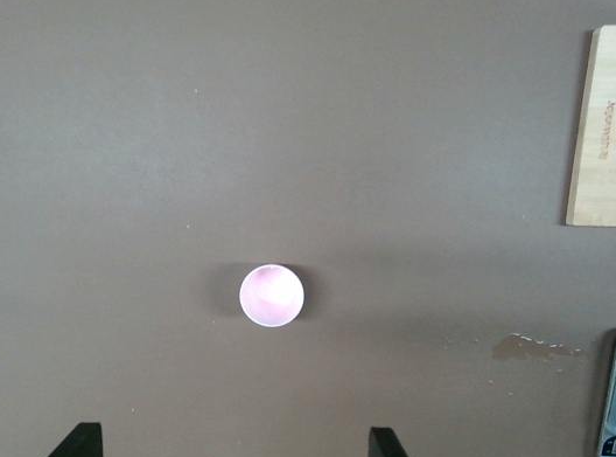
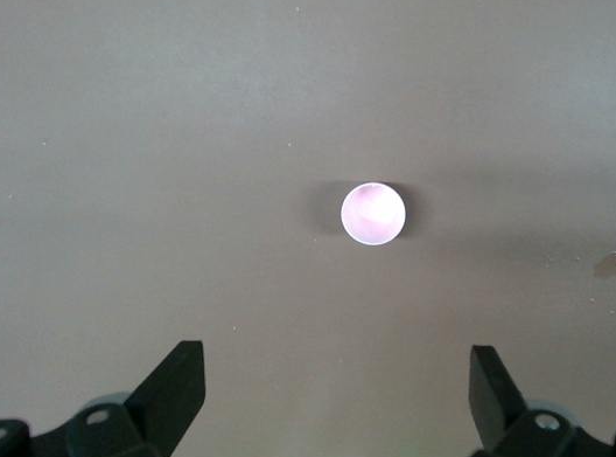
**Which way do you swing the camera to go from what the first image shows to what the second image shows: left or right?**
left

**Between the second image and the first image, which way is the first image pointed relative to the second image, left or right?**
right

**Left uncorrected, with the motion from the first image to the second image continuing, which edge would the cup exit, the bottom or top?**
top

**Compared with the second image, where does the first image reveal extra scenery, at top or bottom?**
top

